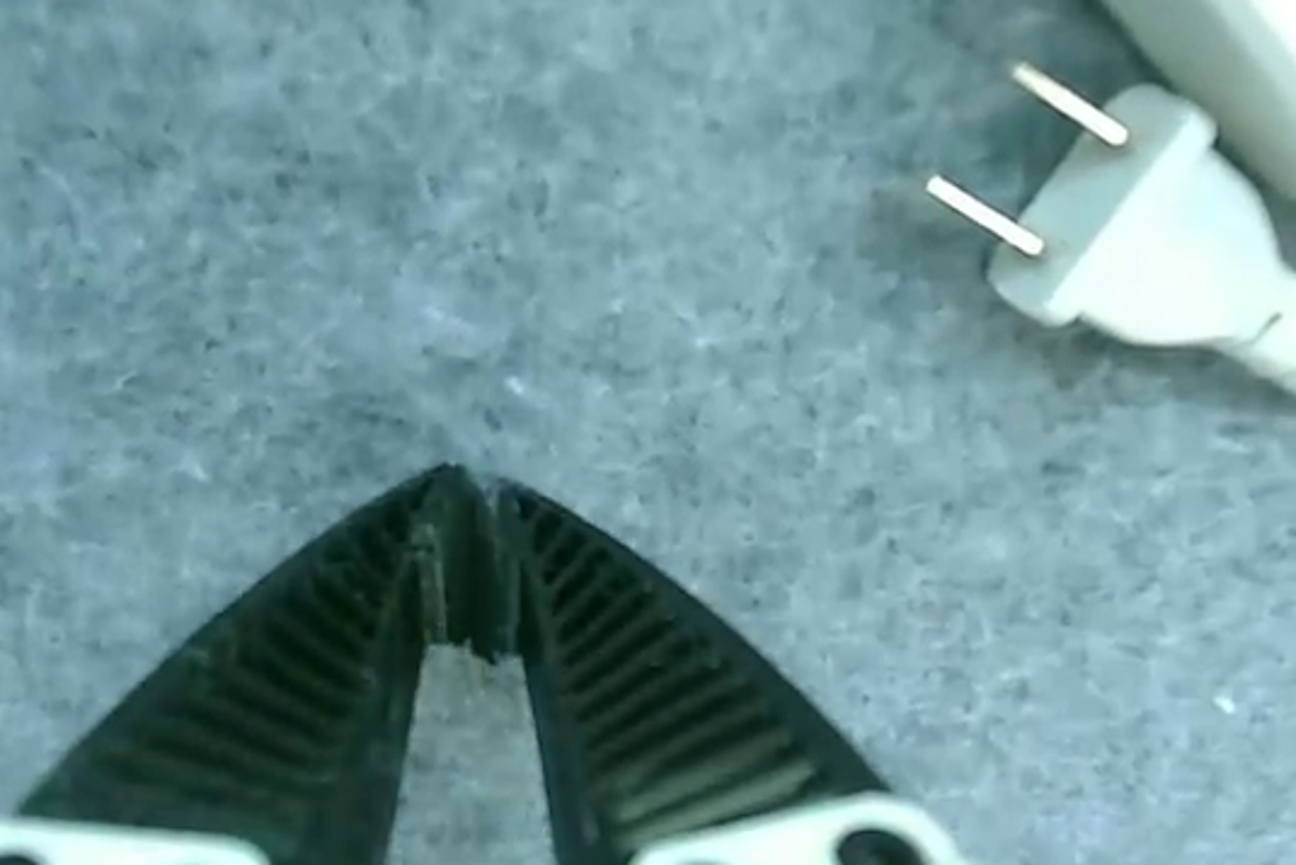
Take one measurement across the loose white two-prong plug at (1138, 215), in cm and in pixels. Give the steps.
Physical size ~ 2.3 cm
Edges: (1106, 332), (1172, 96)
Size in pixels = sqrt((1172 - 1106)**2 + (332 - 96)**2) = 245 px
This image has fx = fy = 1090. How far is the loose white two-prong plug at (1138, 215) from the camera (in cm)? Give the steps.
Depth = focal length * physical size / size in pixels = 1090 * 2.3 / 245 = 10.2 cm
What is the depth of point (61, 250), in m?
0.113
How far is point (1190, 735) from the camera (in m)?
0.131
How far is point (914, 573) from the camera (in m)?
0.125
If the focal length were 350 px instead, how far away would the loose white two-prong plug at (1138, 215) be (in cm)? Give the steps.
Depth = focal length * physical size / size in pixels = 350 * 2.3 / 245 = 3.3 cm
